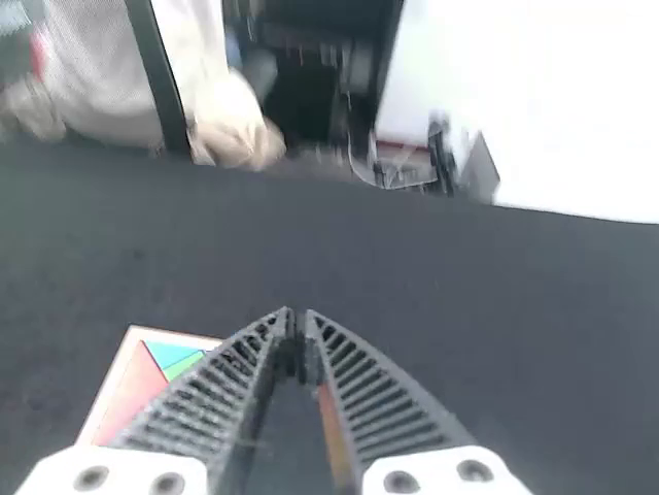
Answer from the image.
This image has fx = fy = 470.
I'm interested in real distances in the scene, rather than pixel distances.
spatial distance the point at (504, 91) to the point at (283, 444) = 54.6 inches
closer: the point at (198, 477) or the point at (309, 294) = the point at (198, 477)
depth difference (the point at (541, 33) farther than the point at (591, 380)) = 36.1 inches
farther one between the point at (504, 91) and the point at (357, 319) = the point at (504, 91)
the point at (283, 444) z-depth = 13.3 inches
distance between the point at (591, 380) and the point at (541, 33) = 47.7 inches
